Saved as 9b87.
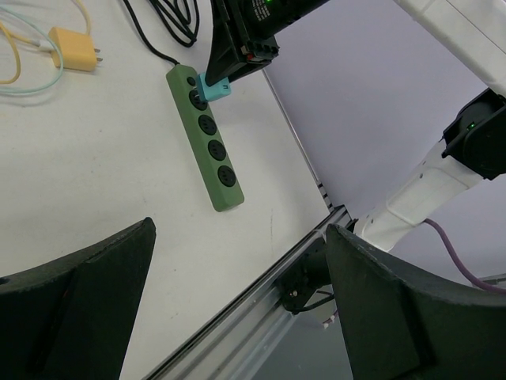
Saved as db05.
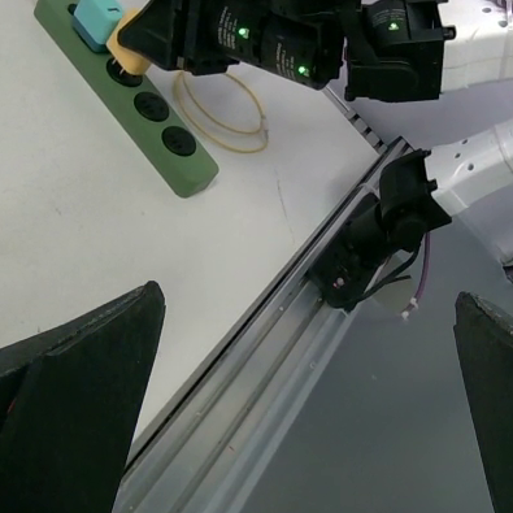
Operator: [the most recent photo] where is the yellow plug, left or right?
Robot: Left
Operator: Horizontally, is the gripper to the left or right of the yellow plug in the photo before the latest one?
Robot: Right
